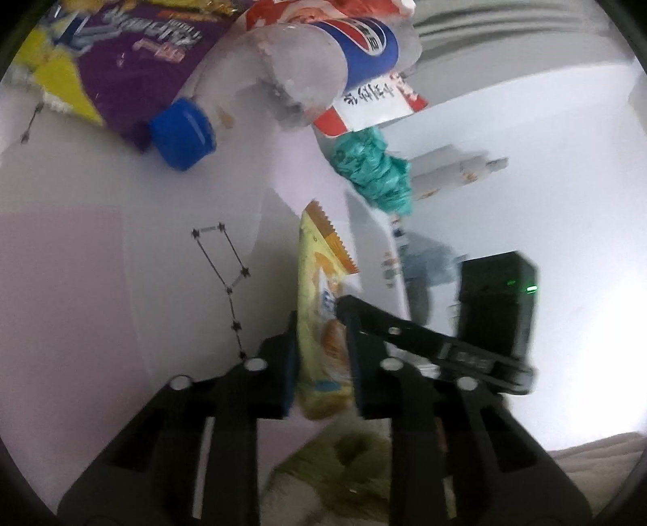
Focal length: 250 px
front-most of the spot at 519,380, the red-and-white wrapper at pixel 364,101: The spot at 519,380
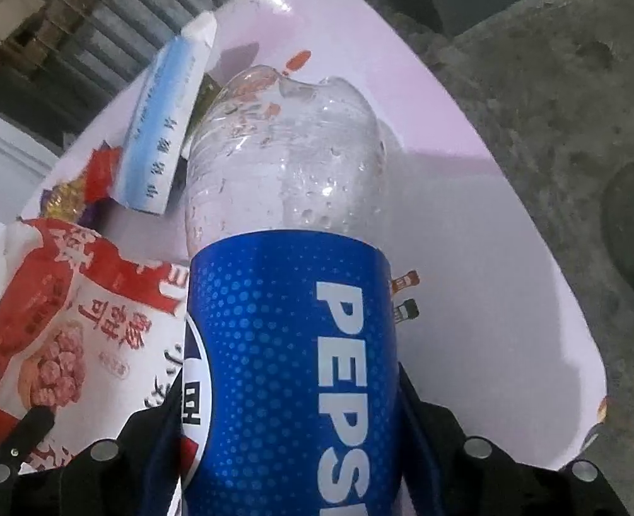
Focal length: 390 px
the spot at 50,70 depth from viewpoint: 1.881 m
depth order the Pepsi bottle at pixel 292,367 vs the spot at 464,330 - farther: The spot at 464,330
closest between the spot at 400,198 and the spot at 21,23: The spot at 400,198
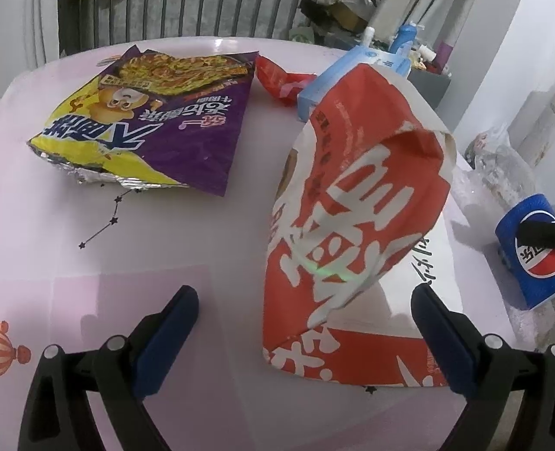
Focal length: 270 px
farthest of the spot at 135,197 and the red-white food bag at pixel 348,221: The spot at 135,197
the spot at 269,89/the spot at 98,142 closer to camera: The spot at 98,142
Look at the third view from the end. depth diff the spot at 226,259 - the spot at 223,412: 0.061 m
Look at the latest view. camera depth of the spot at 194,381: 0.100 m
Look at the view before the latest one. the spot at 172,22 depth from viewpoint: 1.957 m
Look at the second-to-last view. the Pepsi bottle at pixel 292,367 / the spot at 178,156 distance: 0.221 m
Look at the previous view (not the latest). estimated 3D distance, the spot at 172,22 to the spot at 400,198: 2.454 m
